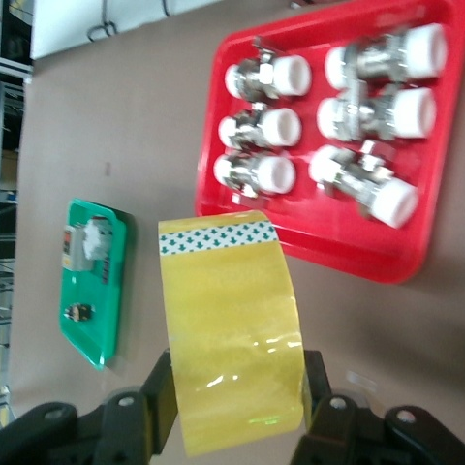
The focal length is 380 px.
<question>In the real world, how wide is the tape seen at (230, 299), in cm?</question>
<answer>That'd be about 4.6 centimeters.</answer>
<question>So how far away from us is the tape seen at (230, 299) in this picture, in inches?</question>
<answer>Its depth is about 5.3 inches.</answer>
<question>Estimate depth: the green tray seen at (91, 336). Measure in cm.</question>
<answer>Roughly 84.7 centimeters from the viewpoint.</answer>
